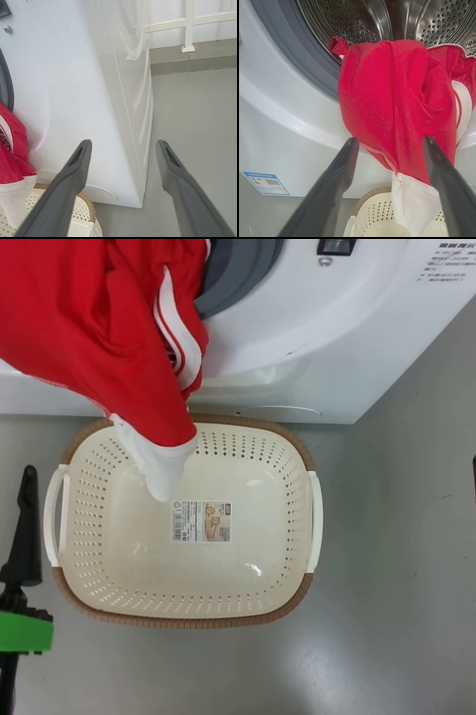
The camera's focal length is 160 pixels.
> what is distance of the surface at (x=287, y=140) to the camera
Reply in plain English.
Depth: 295 mm.
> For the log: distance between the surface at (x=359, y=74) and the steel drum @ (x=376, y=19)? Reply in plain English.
About 368 mm apart.
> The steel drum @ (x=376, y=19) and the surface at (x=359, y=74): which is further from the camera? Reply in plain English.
The steel drum @ (x=376, y=19) is the more distant one.
